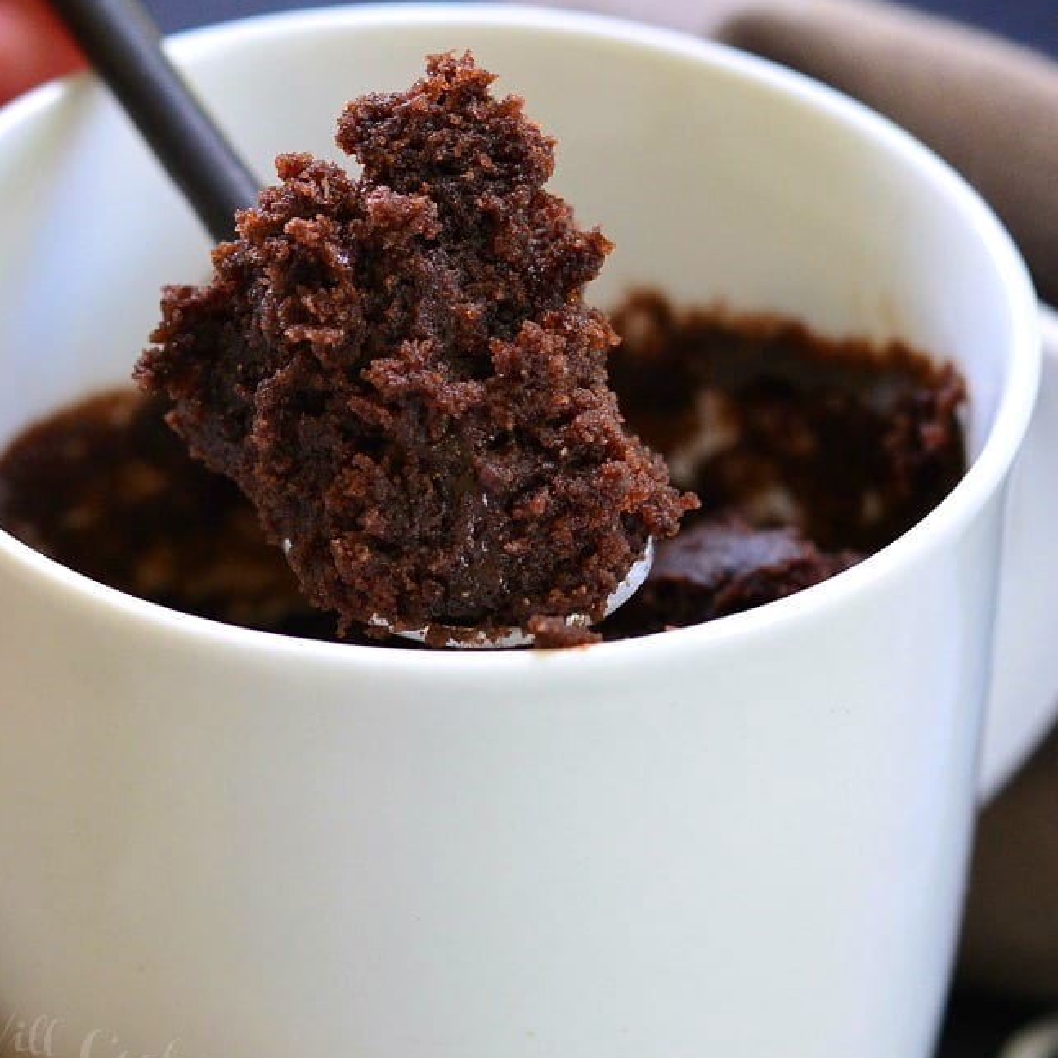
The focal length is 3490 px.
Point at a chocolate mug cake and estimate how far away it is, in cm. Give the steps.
Location: (470, 419)
Endpoints: (23, 435), (957, 435)
Size in pixels = 957 - 23 = 934 px
Actual size ≈ 6.3 cm
Depth = focal length × actual size / size in pixels = 3490 × 6.3 / 934 = 23.5 cm
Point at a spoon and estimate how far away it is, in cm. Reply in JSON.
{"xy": [131, 67], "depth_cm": 27.0}
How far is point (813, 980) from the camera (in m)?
0.238
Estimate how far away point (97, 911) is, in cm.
23.5
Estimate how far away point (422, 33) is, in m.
0.281
